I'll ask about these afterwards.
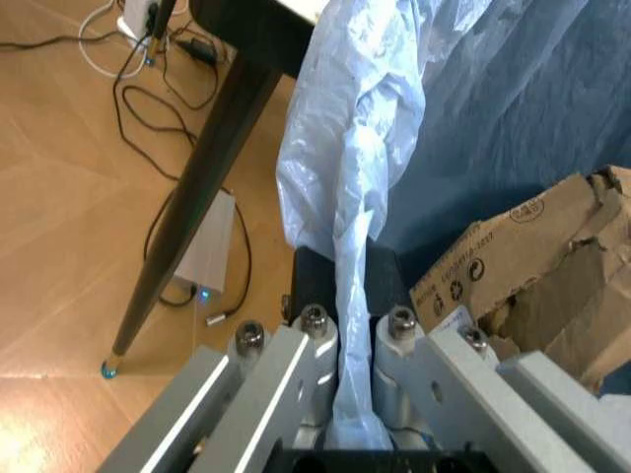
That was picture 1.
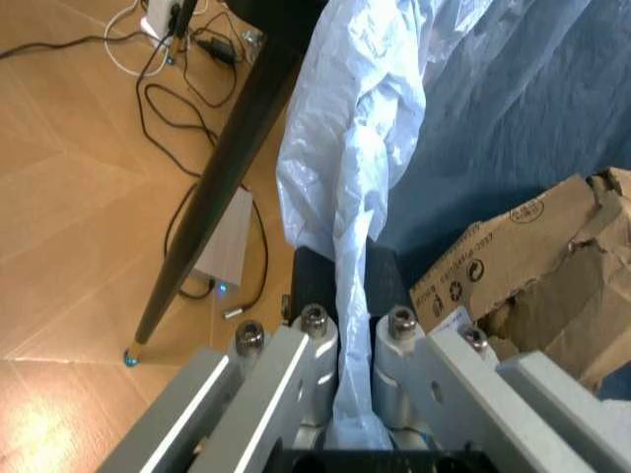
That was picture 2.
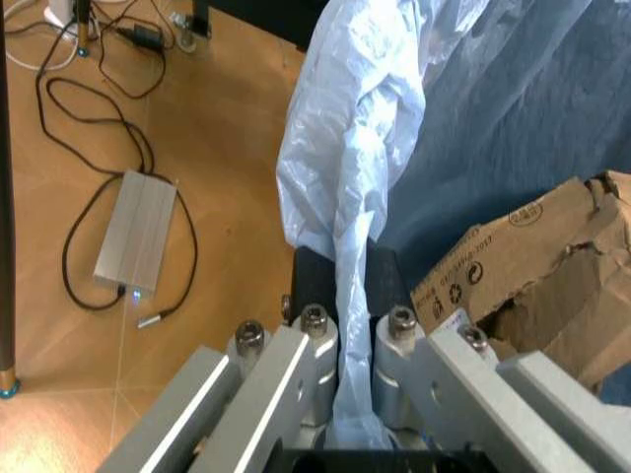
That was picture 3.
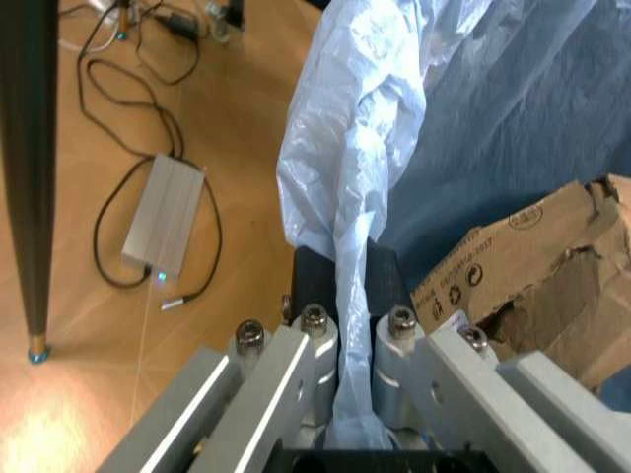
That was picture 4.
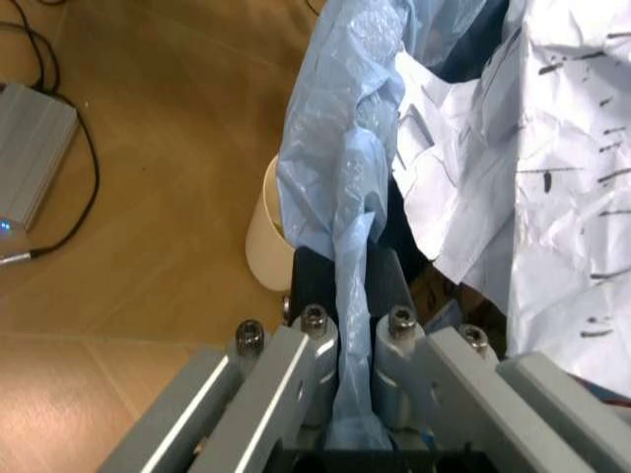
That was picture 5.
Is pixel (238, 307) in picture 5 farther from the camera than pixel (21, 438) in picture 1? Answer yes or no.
yes
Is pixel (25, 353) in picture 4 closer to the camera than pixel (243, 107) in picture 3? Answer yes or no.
yes
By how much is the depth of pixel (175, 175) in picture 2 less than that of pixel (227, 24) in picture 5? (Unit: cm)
19.2 cm
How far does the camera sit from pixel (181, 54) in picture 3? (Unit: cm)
approx. 117.3 cm
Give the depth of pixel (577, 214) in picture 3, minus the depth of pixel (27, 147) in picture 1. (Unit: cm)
-61.3 cm
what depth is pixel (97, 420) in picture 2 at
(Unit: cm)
approx. 65.4 cm
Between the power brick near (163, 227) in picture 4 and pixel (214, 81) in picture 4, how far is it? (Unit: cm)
approx. 50.8 cm
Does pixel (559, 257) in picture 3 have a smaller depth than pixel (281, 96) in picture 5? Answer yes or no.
yes
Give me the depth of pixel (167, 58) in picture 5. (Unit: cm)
approx. 98.1 cm
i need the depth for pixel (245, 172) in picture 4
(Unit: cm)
approx. 103.6 cm
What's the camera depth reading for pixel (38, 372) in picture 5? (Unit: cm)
approx. 62.8 cm
